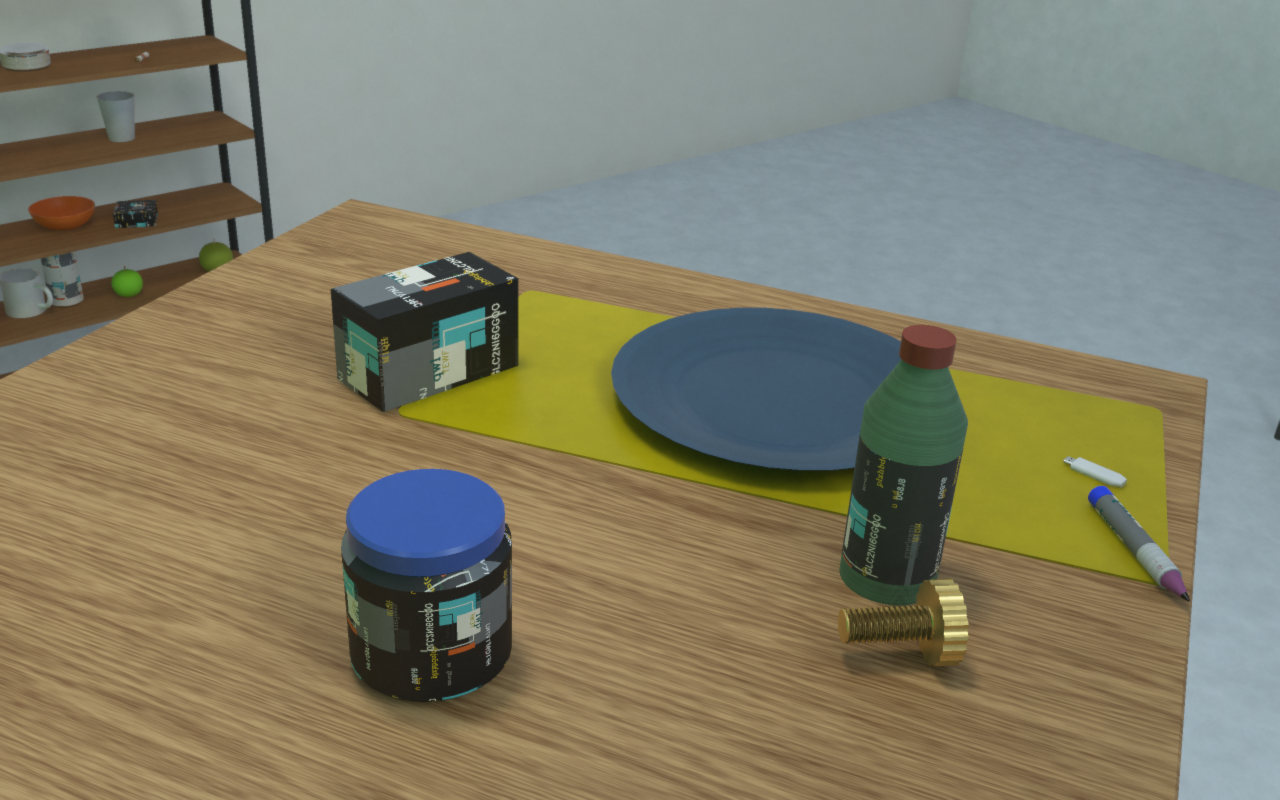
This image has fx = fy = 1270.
Which is nearer in depth, the box located at (425, 329) or the jar located at (428, 584)? Answer: the jar
Find the distance between the plug located at (1096, 471) and the camera. Use inches. Answer: 35.2 inches
pixel (982, 152) vs the plate located at (757, 384), which is further away Answer: pixel (982, 152)
Camera-to-pixel (1194, 44) range, in inches? Answer: 168.1 inches
